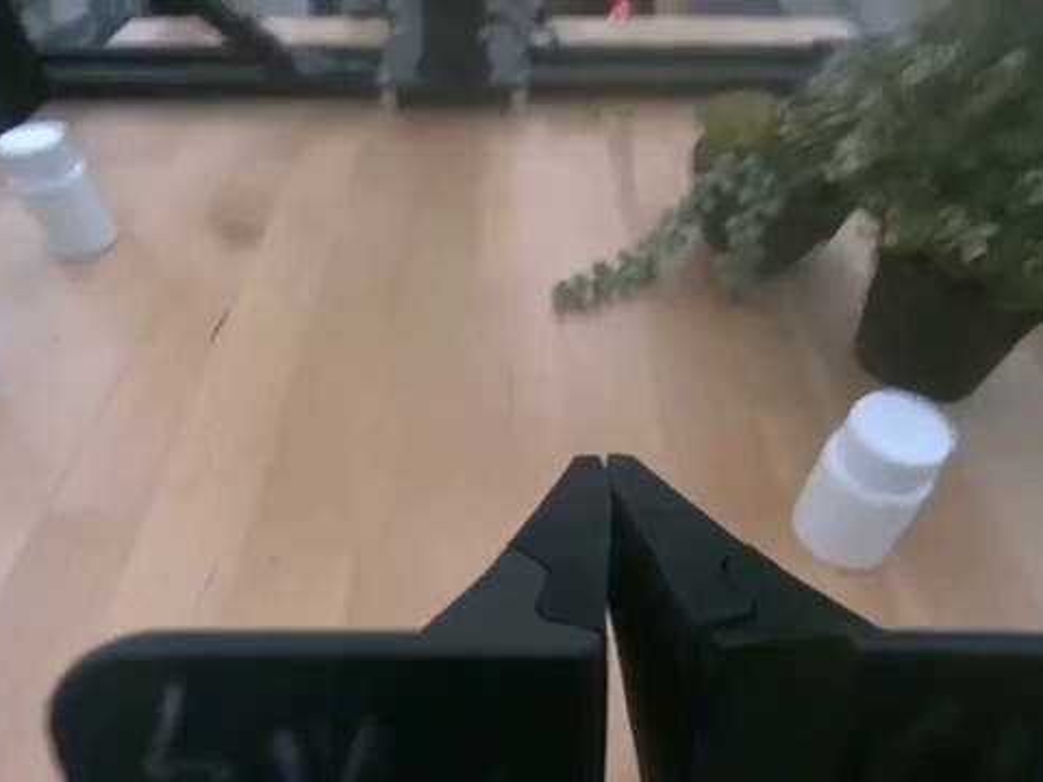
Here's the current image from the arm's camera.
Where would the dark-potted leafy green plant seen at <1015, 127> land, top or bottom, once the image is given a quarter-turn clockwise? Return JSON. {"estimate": "bottom"}
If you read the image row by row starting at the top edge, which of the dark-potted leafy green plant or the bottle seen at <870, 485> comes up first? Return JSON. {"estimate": "the dark-potted leafy green plant"}
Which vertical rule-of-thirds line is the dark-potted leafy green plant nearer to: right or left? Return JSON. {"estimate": "right"}
